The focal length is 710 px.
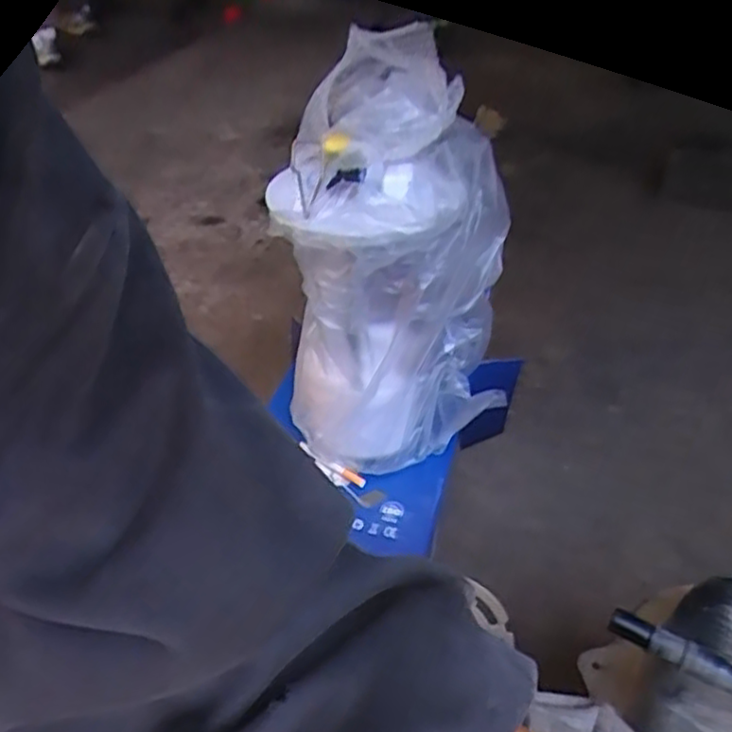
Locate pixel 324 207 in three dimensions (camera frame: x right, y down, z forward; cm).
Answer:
(-3.1, -11.9, 53.5)

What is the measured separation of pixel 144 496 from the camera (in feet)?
0.678

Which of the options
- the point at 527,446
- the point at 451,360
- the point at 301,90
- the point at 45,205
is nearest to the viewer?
the point at 45,205

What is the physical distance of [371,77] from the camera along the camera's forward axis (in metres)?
0.589

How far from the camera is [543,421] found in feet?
3.492

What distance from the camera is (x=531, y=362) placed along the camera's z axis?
115.0 cm

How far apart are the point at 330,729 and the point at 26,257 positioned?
6.16 inches

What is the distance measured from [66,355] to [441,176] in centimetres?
41.2

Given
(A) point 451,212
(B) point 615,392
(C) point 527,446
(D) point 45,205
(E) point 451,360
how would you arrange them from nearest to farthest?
(D) point 45,205 < (A) point 451,212 < (E) point 451,360 < (C) point 527,446 < (B) point 615,392

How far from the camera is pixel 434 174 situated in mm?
555

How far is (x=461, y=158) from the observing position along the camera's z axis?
0.570 meters

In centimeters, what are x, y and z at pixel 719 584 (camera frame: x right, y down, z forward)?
(25.8, 16.0, 52.0)

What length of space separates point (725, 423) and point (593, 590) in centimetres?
33.6

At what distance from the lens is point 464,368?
68.9 cm

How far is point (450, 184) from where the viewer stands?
0.550 m

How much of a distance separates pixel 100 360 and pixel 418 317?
1.429ft

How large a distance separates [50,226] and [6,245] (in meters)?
0.015

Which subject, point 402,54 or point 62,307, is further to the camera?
point 402,54

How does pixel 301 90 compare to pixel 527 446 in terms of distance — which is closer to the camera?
pixel 527 446

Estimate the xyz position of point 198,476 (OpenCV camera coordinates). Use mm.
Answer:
(-52, 34, 220)

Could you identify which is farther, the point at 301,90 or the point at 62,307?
the point at 301,90

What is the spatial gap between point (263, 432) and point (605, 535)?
0.772m

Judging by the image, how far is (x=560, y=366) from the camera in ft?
3.930
